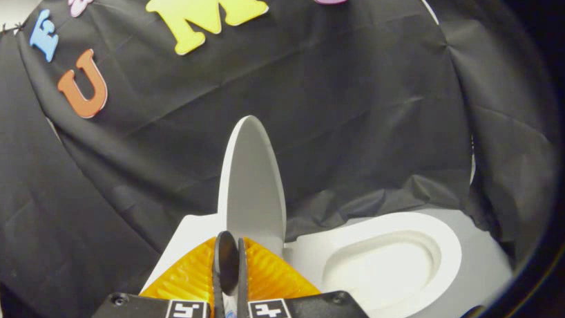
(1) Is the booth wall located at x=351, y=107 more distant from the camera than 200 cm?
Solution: No
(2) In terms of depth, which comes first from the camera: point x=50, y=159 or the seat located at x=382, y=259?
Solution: Weighing point x=50, y=159 against the seat located at x=382, y=259 for camera distance, the nearer is the seat located at x=382, y=259.
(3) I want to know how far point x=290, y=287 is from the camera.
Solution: The distance between the lens and point x=290, y=287 is 9.4 cm.
